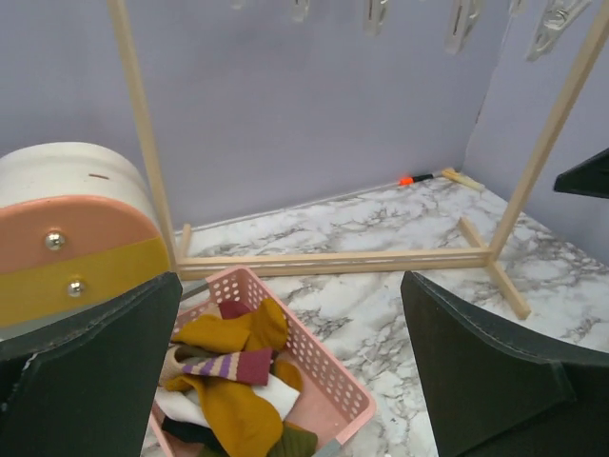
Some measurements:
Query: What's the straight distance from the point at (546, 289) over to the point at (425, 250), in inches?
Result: Approximately 9.4 inches.
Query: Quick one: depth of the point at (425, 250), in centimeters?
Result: Approximately 70.1 centimeters.
